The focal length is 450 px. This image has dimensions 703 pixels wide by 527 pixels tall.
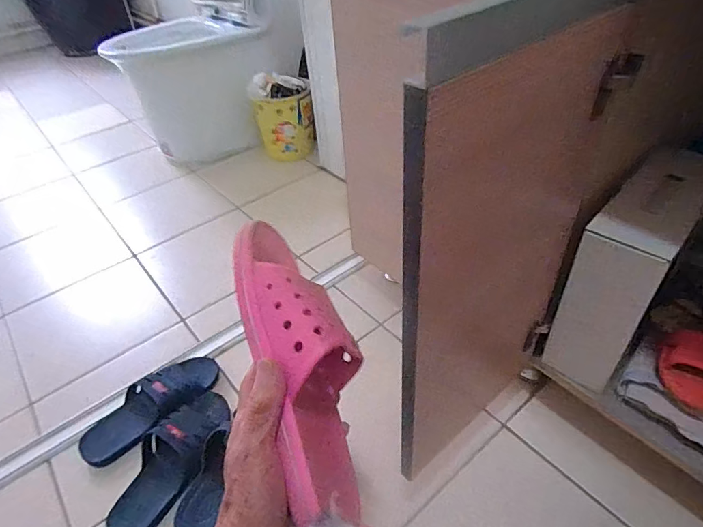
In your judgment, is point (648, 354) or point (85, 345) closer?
point (648, 354)

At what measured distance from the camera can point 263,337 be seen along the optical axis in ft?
1.084

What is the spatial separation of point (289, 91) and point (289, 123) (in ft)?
0.331

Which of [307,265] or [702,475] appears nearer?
[702,475]

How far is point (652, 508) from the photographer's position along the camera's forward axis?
2.271ft

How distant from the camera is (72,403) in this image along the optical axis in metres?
0.963

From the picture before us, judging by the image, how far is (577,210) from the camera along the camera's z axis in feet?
1.854

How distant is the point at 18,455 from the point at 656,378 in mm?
1097

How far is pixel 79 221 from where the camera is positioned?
5.083ft

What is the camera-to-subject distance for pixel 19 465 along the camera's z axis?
32.24 inches

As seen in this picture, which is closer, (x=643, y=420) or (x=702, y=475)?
(x=702, y=475)

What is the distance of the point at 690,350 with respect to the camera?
2.178ft

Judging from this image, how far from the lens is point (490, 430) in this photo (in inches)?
32.02

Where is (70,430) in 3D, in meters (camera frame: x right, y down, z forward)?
(-0.535, 0.319, 0.866)

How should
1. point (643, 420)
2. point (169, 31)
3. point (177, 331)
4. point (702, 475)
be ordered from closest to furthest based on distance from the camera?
1. point (702, 475)
2. point (643, 420)
3. point (177, 331)
4. point (169, 31)

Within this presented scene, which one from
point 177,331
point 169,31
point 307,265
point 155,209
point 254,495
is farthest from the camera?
point 155,209

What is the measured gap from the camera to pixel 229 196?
5.360ft

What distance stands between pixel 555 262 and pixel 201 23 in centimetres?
143.3

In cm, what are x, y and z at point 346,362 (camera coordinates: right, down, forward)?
(-0.4, 8.9, 40.5)

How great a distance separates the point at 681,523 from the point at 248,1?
5.498 feet

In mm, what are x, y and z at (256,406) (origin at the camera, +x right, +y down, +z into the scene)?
(-65, 98, 309)

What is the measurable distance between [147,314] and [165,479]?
2.516 feet

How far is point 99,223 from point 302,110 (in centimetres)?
83.1
